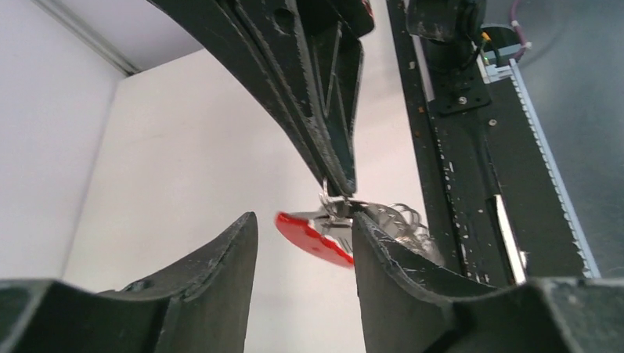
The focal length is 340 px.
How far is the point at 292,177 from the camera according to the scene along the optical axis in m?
0.562

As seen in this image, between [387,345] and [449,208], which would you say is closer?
[387,345]

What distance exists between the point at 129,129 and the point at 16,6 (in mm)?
316

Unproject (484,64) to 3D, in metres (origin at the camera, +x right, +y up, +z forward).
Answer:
(0.261, 0.169, 0.510)

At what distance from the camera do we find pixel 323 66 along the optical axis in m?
0.156

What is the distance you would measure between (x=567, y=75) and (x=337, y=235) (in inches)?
18.49

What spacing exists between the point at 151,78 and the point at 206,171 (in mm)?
372

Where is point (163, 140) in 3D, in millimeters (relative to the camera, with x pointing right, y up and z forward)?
(-323, 78, 723)

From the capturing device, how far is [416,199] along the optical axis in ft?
1.550

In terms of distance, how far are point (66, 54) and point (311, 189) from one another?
0.683 m

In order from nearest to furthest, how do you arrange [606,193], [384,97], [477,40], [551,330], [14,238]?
[551,330] < [606,193] < [477,40] < [384,97] < [14,238]

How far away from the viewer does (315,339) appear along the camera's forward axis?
0.443 m

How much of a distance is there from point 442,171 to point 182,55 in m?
0.751

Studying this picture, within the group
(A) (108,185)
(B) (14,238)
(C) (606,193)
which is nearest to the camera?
(C) (606,193)

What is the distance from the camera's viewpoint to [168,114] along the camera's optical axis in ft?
2.466

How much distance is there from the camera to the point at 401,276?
7.9cm

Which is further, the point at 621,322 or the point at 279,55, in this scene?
the point at 279,55

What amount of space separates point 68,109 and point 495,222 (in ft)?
2.856

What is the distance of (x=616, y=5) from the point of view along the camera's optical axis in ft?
1.555

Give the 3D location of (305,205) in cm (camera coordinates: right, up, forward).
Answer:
(-1.0, -4.6, 53.0)

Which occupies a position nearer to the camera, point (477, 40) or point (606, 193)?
point (606, 193)

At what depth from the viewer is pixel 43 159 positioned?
0.678 metres

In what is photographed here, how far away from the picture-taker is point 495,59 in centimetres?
50.7
